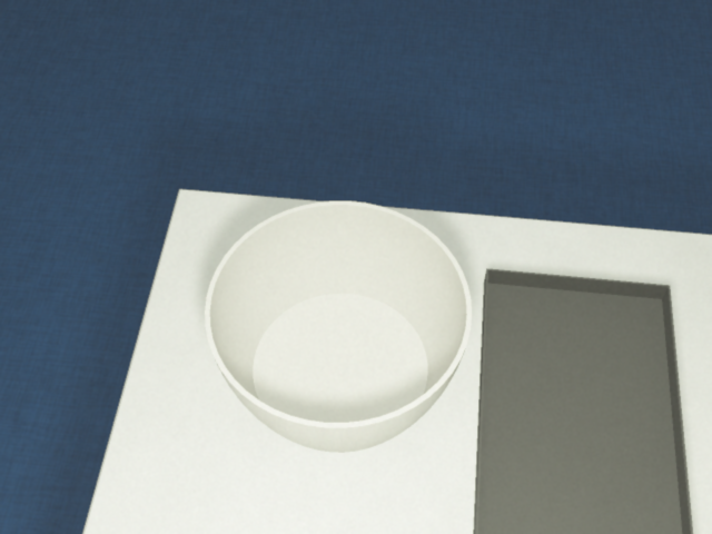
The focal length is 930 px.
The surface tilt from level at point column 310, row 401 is 0 degrees.
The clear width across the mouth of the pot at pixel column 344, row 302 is 187mm.
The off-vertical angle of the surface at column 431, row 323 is 19 degrees.
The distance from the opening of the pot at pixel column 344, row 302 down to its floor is 94mm.
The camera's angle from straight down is 35 degrees.
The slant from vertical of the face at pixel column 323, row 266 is 18 degrees.
